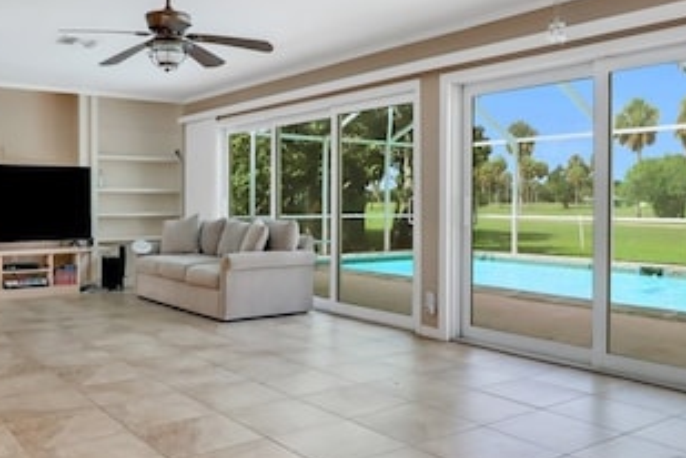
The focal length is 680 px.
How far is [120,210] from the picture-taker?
29.5 feet

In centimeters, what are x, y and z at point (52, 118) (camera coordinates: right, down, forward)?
(-365, -138, 847)

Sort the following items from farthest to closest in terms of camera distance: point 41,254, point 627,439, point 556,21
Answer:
point 41,254
point 556,21
point 627,439

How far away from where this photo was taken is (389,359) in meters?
4.88

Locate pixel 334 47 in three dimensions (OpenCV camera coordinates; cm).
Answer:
(-9, -164, 622)

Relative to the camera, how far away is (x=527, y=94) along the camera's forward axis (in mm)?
5263

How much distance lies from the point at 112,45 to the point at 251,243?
2214 millimetres

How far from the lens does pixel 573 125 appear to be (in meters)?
4.96

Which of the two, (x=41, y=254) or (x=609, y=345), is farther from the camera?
(x=41, y=254)

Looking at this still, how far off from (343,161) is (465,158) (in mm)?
1536

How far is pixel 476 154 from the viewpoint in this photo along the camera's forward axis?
5624 mm

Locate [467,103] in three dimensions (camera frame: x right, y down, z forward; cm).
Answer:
(100, -102, 559)

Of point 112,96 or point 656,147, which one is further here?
point 112,96

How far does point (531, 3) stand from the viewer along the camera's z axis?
4.78 metres

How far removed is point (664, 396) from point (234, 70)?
5.18 meters

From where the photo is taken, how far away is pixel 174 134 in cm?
938

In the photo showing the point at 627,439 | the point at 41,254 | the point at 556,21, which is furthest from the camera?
the point at 41,254

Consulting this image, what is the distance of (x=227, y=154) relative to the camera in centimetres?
862

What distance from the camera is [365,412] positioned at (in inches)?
143

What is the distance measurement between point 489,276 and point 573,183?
1.12 metres

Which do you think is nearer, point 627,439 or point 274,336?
point 627,439

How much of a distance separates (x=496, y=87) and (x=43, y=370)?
387 centimetres

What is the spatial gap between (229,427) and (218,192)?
218 inches
